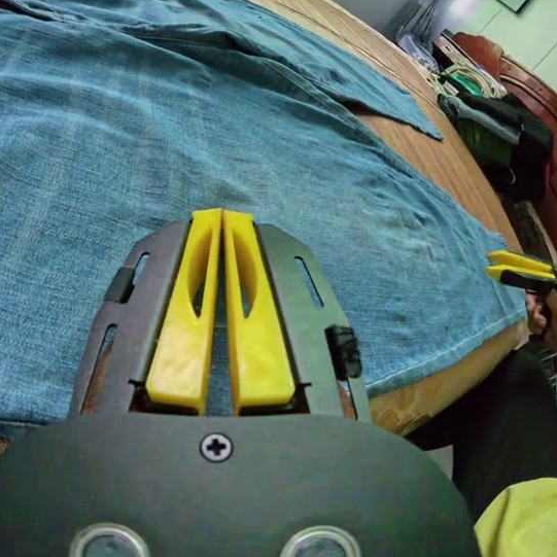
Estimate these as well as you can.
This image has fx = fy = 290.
1. Measure the spot at pixel [420, 317] to the spot at pixel [275, 188], straight line. I need it in centimetres.
18.1 cm.
2. How much further from the lens than the spot at pixel [187, 366] is the spot at pixel [275, 188] in centimetres?
13.9 cm.
3. For this image, determine the depth of the spot at pixel [418, 22]. I need it in centimetres.
153.6 cm.
4. The spot at pixel [148, 370] is less than 15 cm from camera, true? True or false?
True.
5. the depth at the spot at pixel [420, 317] in centimetres?
26.5 cm.
